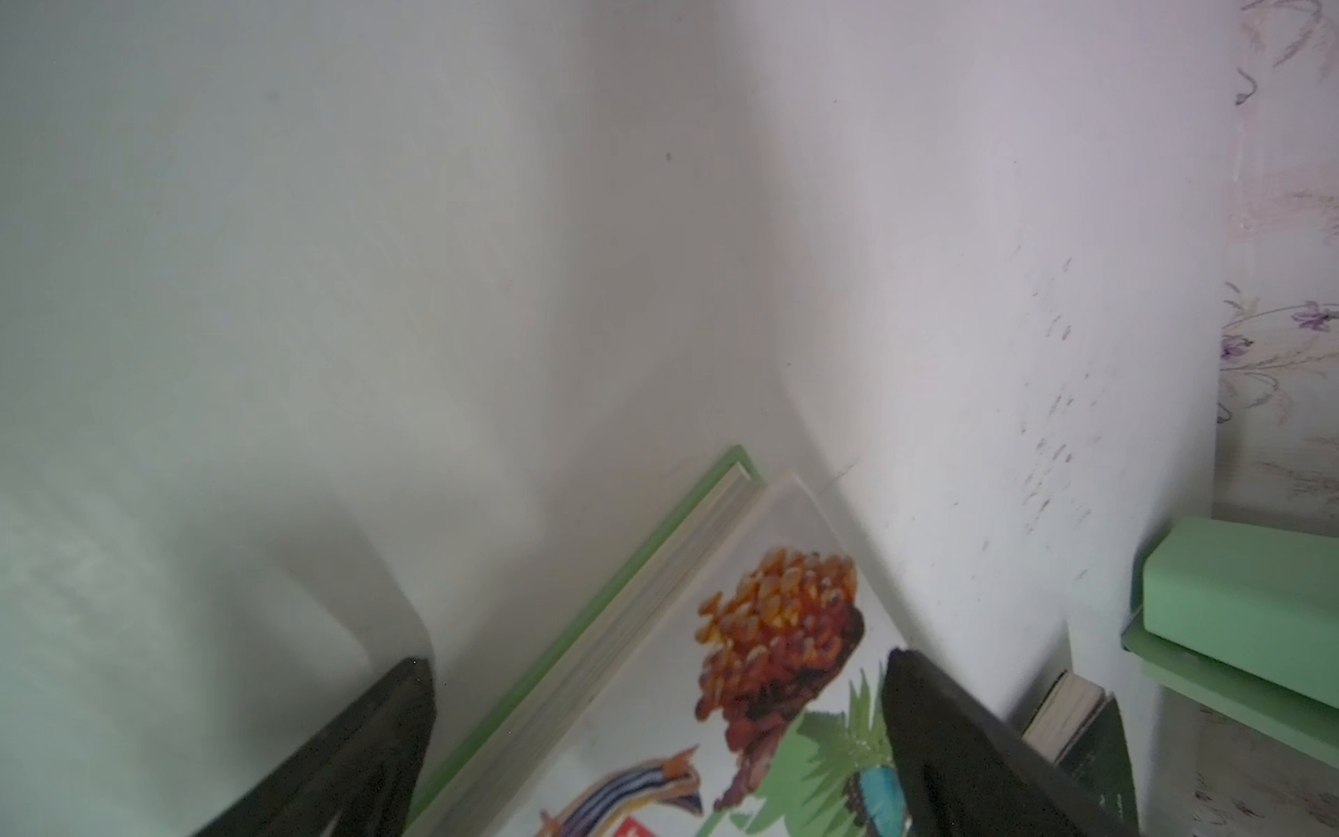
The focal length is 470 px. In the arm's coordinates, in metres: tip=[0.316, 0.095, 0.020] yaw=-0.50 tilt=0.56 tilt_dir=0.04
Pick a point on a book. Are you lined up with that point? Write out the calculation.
Book: pixel (694, 716)
Going straight down, the gripper lands at: (662, 678)
Error right in the image ~ 0.004 m
Error up in the image ~ -0.005 m
Image right, in the arm's axes = (cos(yaw), sin(yaw)) = (cos(-0.50), sin(-0.50)) = (0.878, -0.479)
Image up, in the arm's axes = (-sin(yaw), cos(yaw)) = (0.479, 0.878)
Move = error right * image right + error up * image up = 0.004 * (0.878, -0.479) + (-0.005) * (0.479, 0.878) = (0.001, -0.006) m
Goal = tip + move = (0.316, 0.095) + (0.001, -0.006) = (0.317, 0.089) m
Length of the move = sqrt(0.001**2 + (-0.006)**2) = 0.006 m
Lined up (within 0.02 m)? 0.006 < 0.02, so yes
